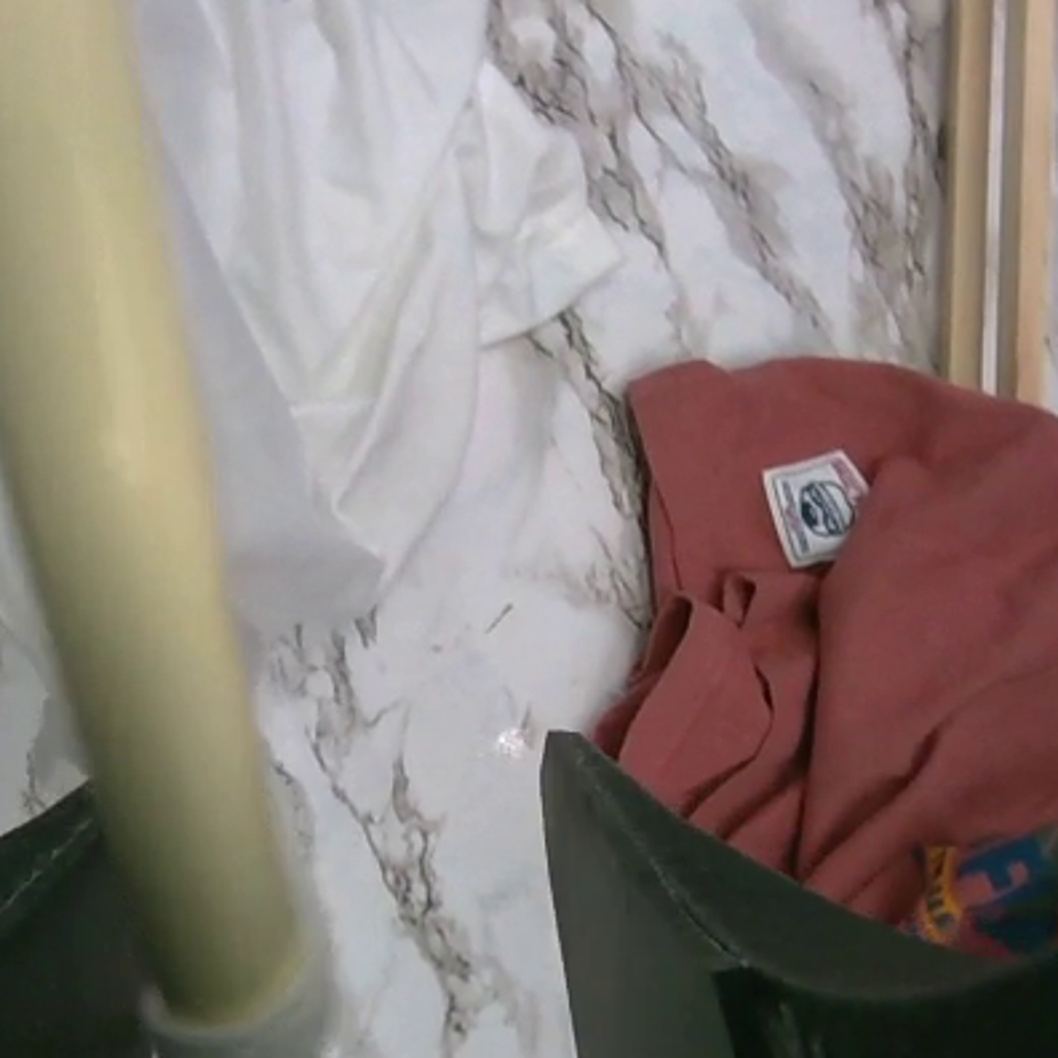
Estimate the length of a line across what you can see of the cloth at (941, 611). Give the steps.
Physical size ≈ 18.9 cm
Edges: (909, 914), (966, 391)
Apparent size = sqrt((966 - 909)^2 + (914 - 391)^2) = 526 px
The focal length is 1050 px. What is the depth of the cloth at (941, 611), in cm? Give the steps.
Distance = focal length * physical size / apparent size = 1050 * 18.9 / 526 = 37.7 cm
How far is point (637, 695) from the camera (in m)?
0.369
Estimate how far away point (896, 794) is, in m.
0.367
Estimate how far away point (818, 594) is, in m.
0.385
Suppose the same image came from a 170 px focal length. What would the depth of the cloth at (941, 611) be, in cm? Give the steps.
Distance = focal length * physical size / apparent size = 170 * 18.9 / 526 = 6.1 cm
